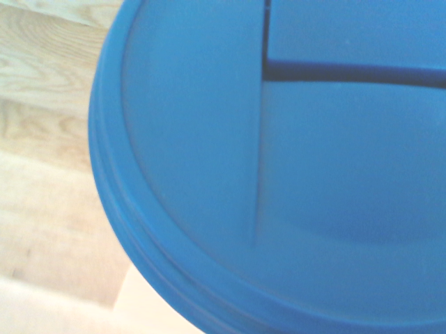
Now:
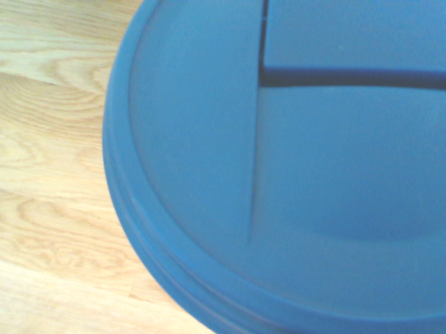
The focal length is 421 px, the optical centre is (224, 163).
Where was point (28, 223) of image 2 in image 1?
[68, 136]
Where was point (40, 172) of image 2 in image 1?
[78, 96]
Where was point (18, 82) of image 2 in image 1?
[55, 22]
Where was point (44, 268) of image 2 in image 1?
[84, 172]
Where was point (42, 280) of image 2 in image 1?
[82, 181]
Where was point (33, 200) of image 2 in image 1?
[73, 118]
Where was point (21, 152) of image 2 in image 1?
[60, 79]
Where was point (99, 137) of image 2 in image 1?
hidden
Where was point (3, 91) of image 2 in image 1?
[42, 29]
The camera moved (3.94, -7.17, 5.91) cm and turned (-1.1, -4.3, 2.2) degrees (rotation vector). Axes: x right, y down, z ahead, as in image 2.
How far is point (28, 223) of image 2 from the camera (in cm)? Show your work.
In image 1: (68, 136)
Lens distortion: small
With the camera's turn undone = (68, 136) rotated by (1.1, 4.3, -2.2) degrees = (102, 134)
Parallax in y = 134 - 223 = -89 px
Pixels from centre = 134 - 163 = -29 px
Depth = (focal length · move down - pixels from centre · move ahead) / parallax = (421 · (-7.17) - (-29) · 5.91) / (-89) = (-3018.57 - (-171.39)) / (-89) = -2847.18 / (-89) = 32.0 cm
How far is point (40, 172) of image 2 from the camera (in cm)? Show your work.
In image 1: (78, 96)
Lens distortion: small
With the camera's turn undone = (78, 96) rotated by (1.1, 4.3, -2.2) degrees = (110, 94)
Parallax in y = 94 - 172 = -78 px
Pixels from centre = 94 - 163 = -69 px
Depth = (focal length · move down - pixels from centre · move ahead) / parallax = (421 · (-7.17) - (-69) · 5.91) / (-78) = (-3018.57 - (-407.79)) / (-78) = -2610.78 / (-78) = 33.5 cm
